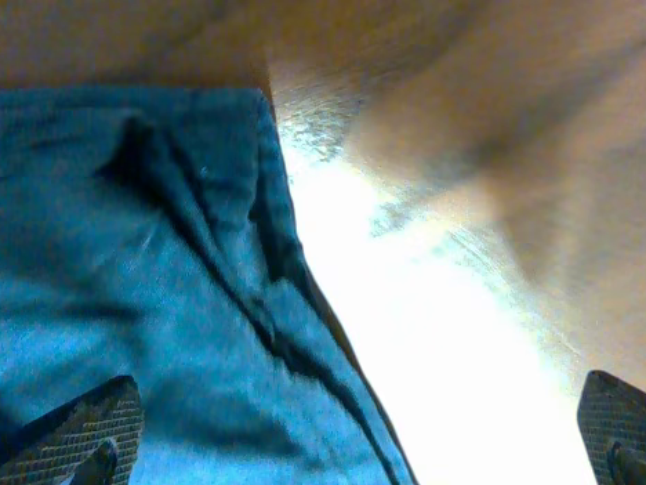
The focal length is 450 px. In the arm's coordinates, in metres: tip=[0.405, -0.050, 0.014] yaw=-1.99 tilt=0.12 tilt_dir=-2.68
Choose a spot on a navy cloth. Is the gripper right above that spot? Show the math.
Navy cloth: pixel (113, 267)
Going straight down, the gripper lands at: (347, 330)
Gap right in the picture ≈ -0.054 m
Gap up in the picture ≈ 0.022 m
Picture right, in the arm's axes = (cos(yaw), sin(yaw)) = (cos(-1.99), sin(-1.99)) = (-0.407, -0.913)
Picture up, in the arm's axes = (-sin(yaw), cos(yaw)) = (0.913, -0.407)
Move = gap right · picture right + gap up · picture up = -0.054 · (-0.407, -0.913) + 0.022 · (0.913, -0.407) = (0.042, 0.040) m
New position = tip + move = (0.405, -0.050) + (0.042, 0.040) = (0.447, -0.010) m
Length of the move = √(0.042² + 0.040²) = 0.058 m
Lined up (within 0.02 m)? 0.058 ≥ 0.02, so no
